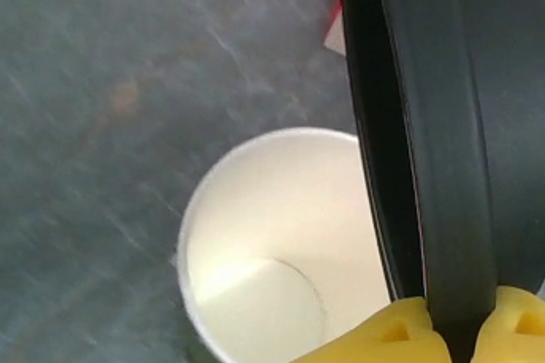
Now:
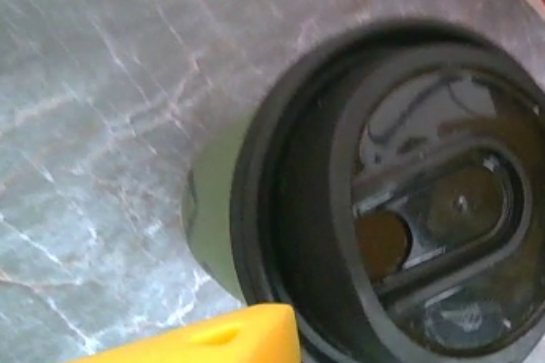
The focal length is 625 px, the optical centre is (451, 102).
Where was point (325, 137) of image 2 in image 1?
moved
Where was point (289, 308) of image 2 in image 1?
on the gripper
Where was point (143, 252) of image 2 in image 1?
out of view
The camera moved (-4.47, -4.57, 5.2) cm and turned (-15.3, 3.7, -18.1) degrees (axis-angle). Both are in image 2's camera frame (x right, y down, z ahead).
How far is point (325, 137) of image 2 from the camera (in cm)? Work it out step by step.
In image 1: it moved, so can't triangulate
Depth by eye ≈ 12.6 cm
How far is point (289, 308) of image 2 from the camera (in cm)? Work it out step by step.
In image 1: it moves with the camera, so can't triangulate
Depth by eye ≈ 8.9 cm
